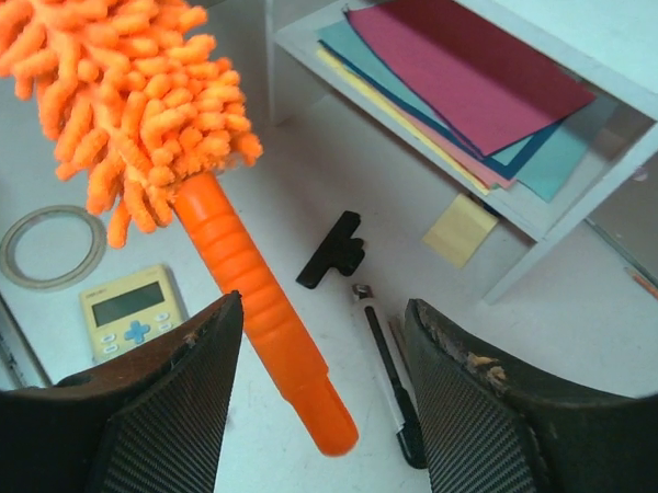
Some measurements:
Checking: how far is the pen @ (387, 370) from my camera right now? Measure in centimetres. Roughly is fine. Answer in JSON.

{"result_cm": 38}

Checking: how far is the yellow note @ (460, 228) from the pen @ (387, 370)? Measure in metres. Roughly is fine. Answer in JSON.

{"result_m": 0.18}

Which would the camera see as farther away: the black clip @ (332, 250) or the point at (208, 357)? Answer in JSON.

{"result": "black clip @ (332, 250)"}

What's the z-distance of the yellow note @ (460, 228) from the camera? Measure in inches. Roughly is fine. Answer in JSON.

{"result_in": 18}

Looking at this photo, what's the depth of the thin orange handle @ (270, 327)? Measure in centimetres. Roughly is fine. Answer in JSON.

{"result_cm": 18}

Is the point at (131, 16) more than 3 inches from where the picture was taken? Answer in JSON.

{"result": true}

